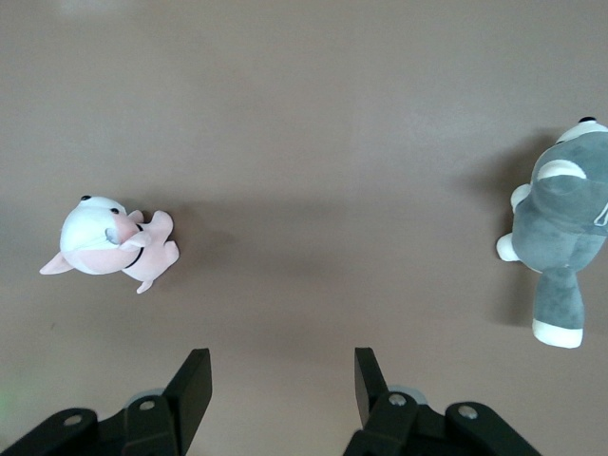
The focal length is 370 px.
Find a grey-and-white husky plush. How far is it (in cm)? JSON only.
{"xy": [560, 210], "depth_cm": 40.4}
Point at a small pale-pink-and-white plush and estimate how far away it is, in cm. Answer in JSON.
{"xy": [109, 242], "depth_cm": 49.9}
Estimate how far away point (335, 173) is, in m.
0.575
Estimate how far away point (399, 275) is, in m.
0.582
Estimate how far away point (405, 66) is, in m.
0.527
